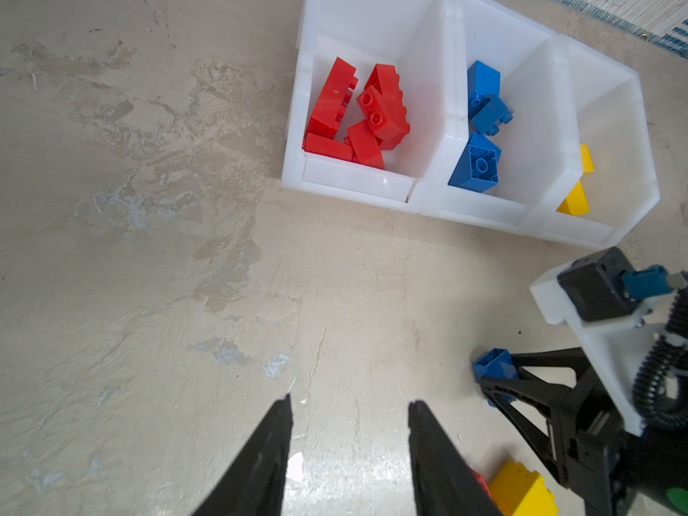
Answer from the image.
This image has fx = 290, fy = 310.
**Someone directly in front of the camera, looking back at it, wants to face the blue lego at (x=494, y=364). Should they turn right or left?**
Left

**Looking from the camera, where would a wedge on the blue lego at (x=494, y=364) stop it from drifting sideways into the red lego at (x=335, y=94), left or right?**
Left

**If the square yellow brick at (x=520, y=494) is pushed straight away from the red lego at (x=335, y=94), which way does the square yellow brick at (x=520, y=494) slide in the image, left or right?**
Right

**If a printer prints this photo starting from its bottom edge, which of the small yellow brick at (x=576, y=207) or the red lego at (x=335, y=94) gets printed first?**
The small yellow brick

